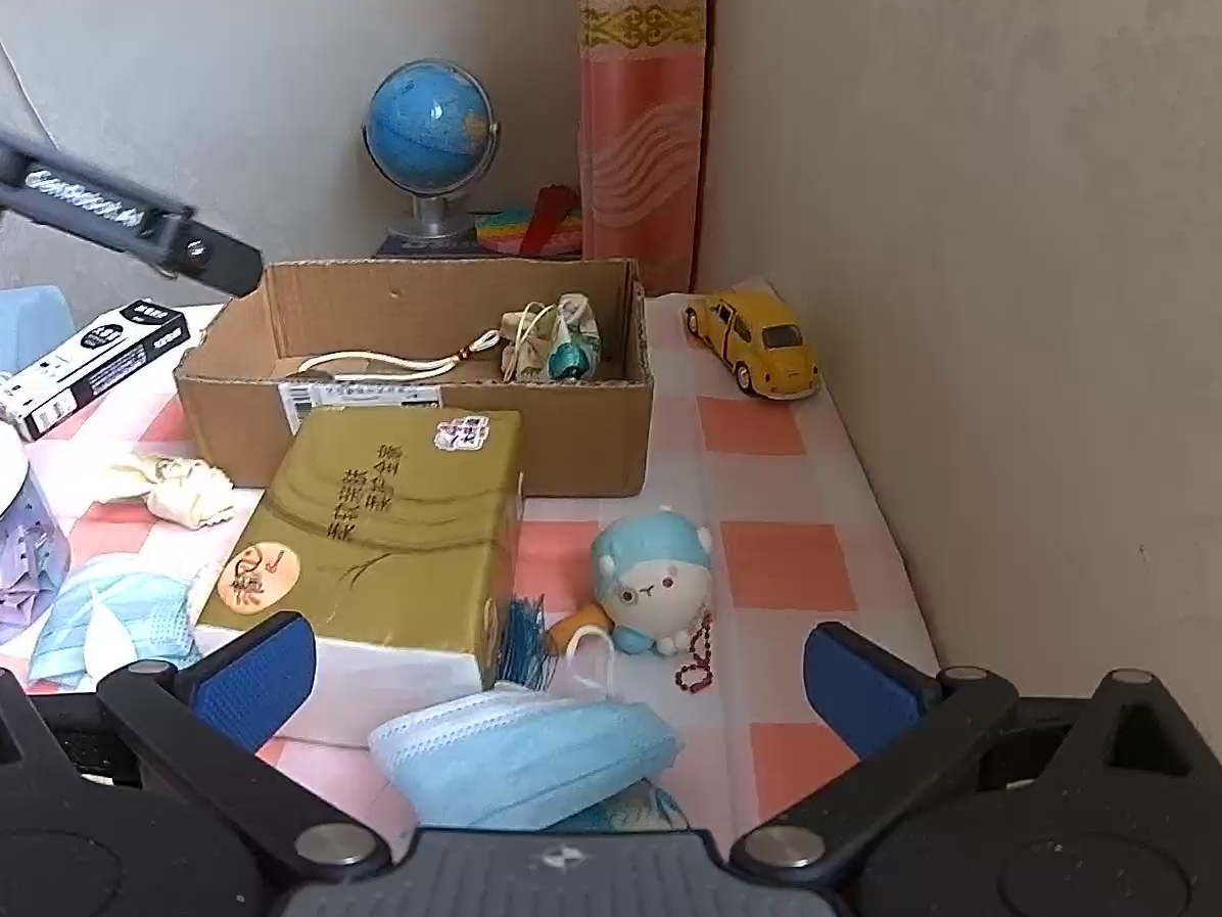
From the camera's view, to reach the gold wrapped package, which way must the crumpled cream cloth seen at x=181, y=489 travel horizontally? right
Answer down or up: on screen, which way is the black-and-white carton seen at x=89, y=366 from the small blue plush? up
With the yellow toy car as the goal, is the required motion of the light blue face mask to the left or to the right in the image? right
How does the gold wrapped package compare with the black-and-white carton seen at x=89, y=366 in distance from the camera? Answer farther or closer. closer
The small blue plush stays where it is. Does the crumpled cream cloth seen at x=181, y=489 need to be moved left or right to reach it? right
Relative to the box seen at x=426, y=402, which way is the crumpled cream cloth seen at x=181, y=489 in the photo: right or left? left
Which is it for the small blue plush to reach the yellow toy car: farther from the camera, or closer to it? farther
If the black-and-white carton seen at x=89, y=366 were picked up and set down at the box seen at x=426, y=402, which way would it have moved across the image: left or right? right
